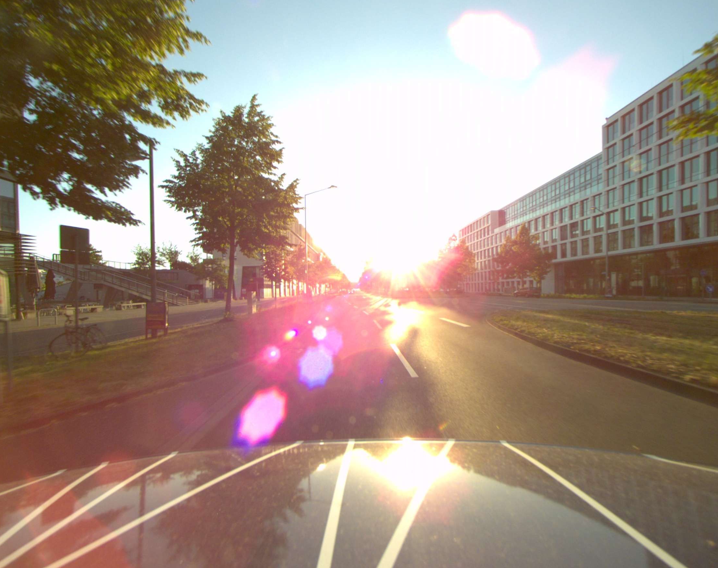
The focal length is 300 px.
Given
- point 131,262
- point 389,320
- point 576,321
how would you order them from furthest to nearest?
point 131,262
point 389,320
point 576,321

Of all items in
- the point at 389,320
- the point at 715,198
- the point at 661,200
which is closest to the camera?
the point at 389,320

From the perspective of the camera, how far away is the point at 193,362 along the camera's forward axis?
6.22 metres

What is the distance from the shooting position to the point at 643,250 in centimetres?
4267

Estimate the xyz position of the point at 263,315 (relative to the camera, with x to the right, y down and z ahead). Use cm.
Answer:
(-573, 189, 1753)

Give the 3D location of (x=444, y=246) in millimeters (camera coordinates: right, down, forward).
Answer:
(14439, -6194, 50608)

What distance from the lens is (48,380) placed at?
17.2ft

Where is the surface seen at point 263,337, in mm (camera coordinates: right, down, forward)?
(-2907, 1619, 8829)

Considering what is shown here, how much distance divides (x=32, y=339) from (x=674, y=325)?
921 inches

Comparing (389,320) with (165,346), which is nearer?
(165,346)

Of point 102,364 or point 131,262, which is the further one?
point 131,262

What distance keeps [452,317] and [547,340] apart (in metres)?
7.64

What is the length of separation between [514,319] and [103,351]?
13404 millimetres

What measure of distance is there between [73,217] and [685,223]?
56.7m

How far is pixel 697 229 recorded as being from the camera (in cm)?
3589

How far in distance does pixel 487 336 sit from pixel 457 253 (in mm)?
41458

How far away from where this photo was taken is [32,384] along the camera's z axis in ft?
16.6

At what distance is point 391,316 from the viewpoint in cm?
1627

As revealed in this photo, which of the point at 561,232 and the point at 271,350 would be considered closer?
the point at 271,350

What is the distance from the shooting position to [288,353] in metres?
7.98

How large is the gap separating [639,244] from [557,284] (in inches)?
860

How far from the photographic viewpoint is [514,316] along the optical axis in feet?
41.6

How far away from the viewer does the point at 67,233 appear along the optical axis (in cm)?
712
